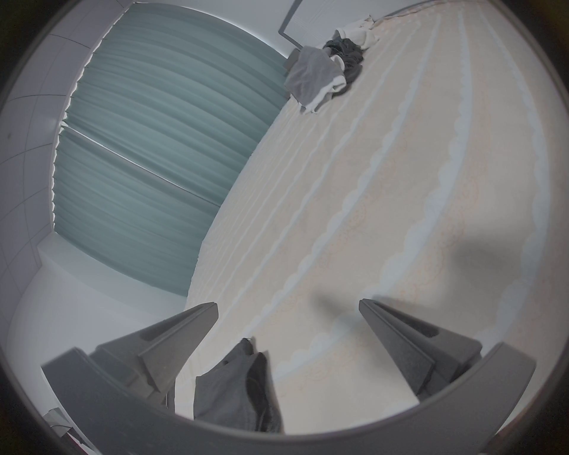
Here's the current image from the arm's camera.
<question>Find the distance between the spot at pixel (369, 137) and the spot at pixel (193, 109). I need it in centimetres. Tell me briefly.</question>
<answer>Around 164.6cm, point to point.</answer>
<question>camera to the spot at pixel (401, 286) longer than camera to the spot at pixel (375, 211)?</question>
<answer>no</answer>
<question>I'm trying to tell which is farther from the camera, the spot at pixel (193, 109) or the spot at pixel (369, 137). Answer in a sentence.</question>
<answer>I'd go with the spot at pixel (193, 109).</answer>
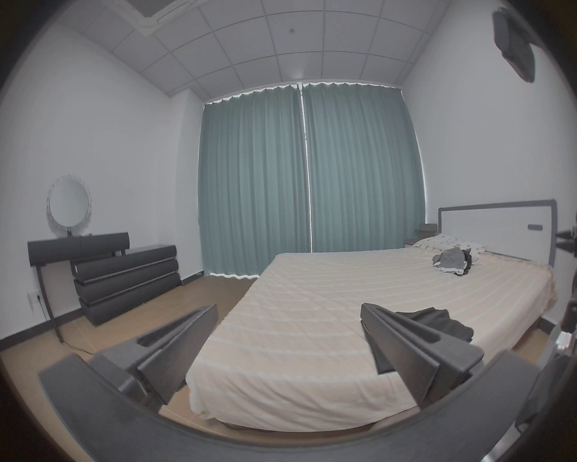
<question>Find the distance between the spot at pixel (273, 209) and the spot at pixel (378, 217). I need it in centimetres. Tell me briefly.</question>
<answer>Around 139.3cm, point to point.</answer>
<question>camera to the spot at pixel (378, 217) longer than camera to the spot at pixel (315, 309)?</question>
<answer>yes</answer>
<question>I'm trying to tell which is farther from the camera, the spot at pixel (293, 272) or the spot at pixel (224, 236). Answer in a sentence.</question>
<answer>I'd go with the spot at pixel (224, 236).</answer>
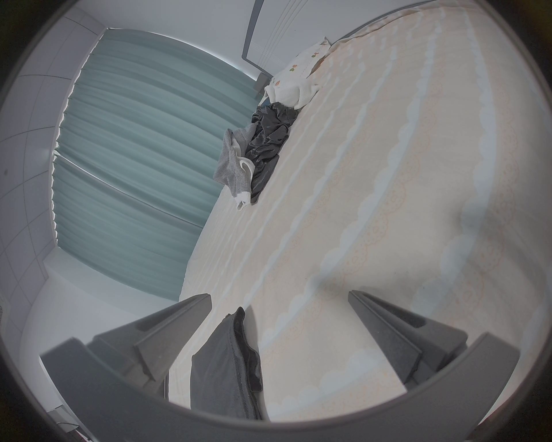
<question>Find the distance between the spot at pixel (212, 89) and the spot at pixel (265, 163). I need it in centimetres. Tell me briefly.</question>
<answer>Around 146.2cm, point to point.</answer>
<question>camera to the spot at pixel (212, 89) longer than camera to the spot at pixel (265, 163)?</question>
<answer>yes</answer>
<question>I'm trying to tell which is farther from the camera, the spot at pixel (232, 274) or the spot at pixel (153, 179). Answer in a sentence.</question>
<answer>I'd go with the spot at pixel (153, 179).</answer>
